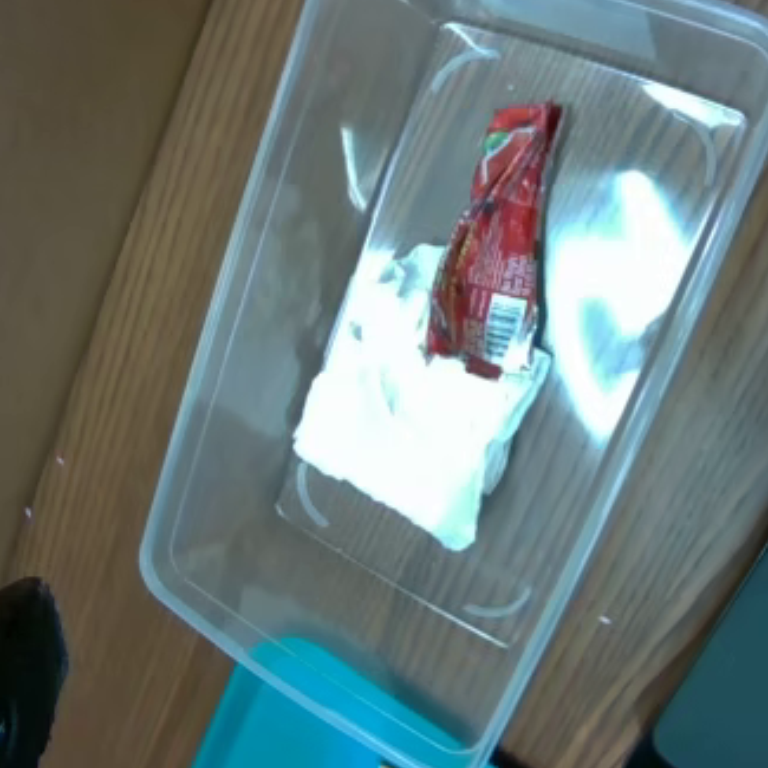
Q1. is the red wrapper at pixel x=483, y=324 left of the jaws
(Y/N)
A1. N.

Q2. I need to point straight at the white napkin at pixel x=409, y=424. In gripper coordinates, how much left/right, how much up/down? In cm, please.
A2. 1.0 cm left; 12.8 cm down.

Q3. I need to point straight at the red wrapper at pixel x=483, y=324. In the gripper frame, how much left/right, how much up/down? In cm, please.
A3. 2.5 cm right; 7.0 cm down.

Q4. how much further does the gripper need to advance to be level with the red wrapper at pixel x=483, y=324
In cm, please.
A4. ~25.7 cm.

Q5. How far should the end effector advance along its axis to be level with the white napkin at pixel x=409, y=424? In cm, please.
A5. ~26.5 cm.

